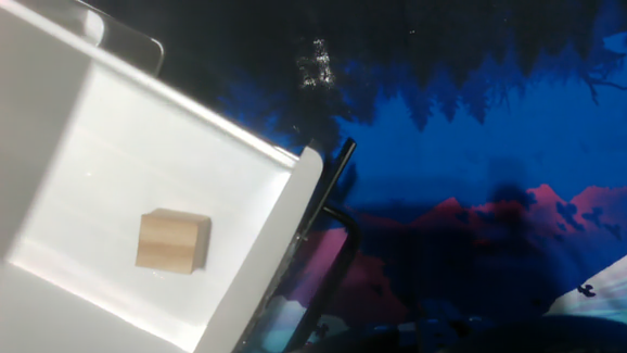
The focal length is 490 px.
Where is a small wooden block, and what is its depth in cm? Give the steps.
Location: (173, 241)
Edge pixels: (139, 235), (207, 247)
Size in pixels = √((207 − 139)² + (247 − 235)²) = 69 px
True size ≈ 3.9 cm
Depth = focal length × true size ÷ size in pixels = 490 × 3.9 ÷ 69 = 27.7 cm
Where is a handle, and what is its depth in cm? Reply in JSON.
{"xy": [337, 235], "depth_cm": 40.7}
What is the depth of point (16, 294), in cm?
28.0
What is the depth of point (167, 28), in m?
0.38
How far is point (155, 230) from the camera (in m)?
0.27
